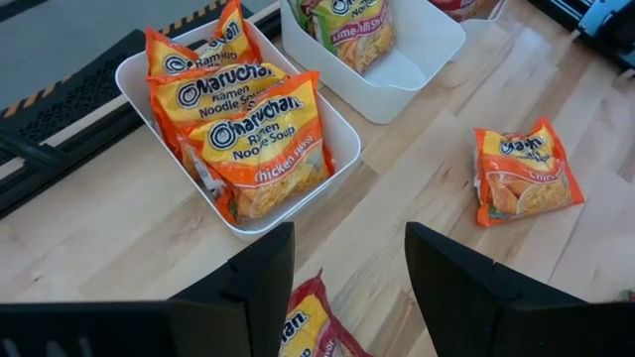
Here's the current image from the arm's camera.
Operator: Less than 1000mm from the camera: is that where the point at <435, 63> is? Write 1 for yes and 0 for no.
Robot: 1
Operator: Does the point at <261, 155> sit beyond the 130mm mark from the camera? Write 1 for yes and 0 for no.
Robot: 1
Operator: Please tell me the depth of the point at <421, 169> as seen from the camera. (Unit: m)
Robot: approximately 0.391m
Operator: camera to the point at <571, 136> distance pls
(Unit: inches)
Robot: approximately 18.2in
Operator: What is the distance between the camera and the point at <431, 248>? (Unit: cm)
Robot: approximately 8.6cm
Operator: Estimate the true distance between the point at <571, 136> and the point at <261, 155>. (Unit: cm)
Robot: approximately 45.8cm
